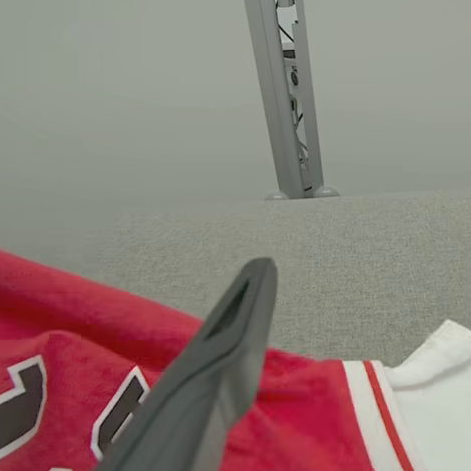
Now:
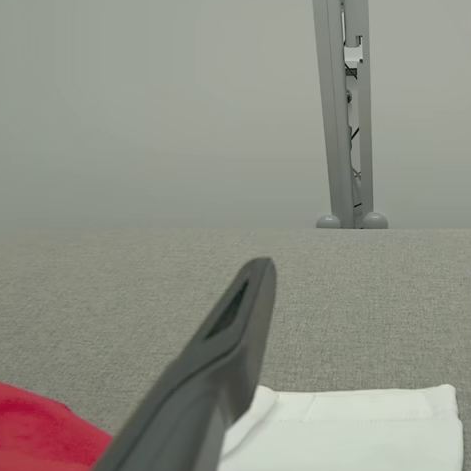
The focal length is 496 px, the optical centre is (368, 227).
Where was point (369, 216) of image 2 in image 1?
[319, 190]
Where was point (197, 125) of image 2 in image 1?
[124, 103]
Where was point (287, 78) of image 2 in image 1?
[217, 45]
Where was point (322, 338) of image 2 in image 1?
hidden
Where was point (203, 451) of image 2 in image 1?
on the gripper
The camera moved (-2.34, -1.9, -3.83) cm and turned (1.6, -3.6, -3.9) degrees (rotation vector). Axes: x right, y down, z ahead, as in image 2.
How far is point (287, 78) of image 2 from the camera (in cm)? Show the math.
In image 1: (217, 45)
Lens distortion: small
Without the rotation = (217, 45) rotated by (-1.6, 3.6, 3.9) degrees = (264, 55)
Disparity in x = 264 − 287 = -23 px
Pixels from centre = 264 − 368 = -104 px
Depth = (focal length × move right − pixels from centre × move ahead) ÷ disparity = (496 × (-2.34) − (-104) × (-3.83)) ÷ (-23) = (-1160.64 − 398.32) ÷ (-23) = -1558.96 ÷ (-23) = 67.8 cm
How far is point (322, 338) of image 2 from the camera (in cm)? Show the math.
In image 1: hidden, so can't triangulate
Depth ≈ 31.7 cm
